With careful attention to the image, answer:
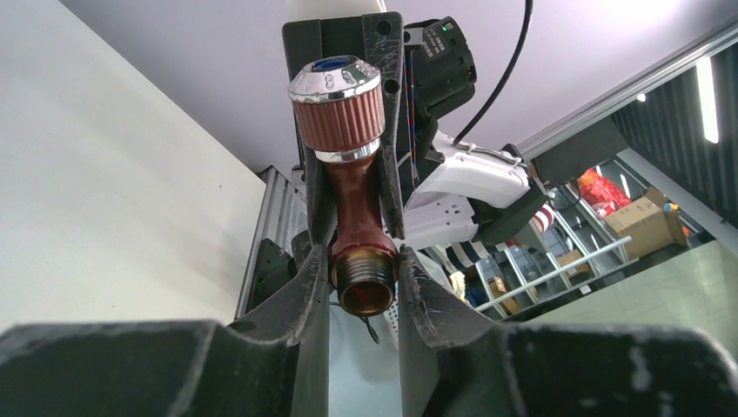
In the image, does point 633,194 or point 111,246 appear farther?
point 633,194

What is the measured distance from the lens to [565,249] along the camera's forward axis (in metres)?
4.013

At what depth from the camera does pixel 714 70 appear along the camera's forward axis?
257.4 centimetres

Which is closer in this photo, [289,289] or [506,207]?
[289,289]

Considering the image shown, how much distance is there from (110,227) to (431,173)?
355mm

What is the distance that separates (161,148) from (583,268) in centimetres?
423.1

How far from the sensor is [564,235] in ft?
13.337

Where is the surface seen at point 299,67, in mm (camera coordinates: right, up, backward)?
(-37, 75, -195)

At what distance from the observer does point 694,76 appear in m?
2.736

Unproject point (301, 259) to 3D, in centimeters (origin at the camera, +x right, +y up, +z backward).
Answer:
(-9.3, -6.7, -50.4)

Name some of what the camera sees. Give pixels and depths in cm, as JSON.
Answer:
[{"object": "faucet", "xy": [354, 203], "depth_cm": 15.4}]

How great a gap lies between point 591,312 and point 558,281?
0.443 m

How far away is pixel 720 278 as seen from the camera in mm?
3466

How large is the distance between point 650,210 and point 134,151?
4.148 meters

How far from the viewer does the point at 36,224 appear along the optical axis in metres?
0.347

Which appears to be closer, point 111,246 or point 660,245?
point 111,246

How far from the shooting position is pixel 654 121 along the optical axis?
11.183 feet

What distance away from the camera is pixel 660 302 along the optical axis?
363.2 centimetres
